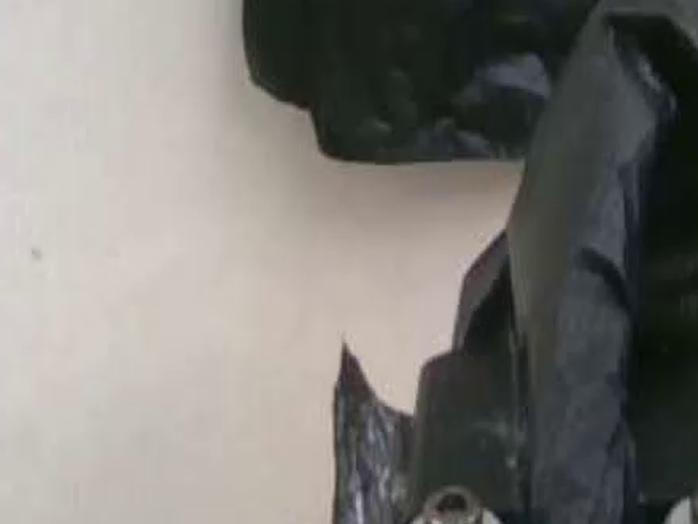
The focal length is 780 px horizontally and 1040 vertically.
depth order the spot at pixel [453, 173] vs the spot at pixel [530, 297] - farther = spot at pixel [453, 173]
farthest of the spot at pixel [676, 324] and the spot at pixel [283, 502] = spot at pixel [283, 502]
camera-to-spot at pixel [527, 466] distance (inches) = 4.1
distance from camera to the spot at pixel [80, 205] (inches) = 16.8
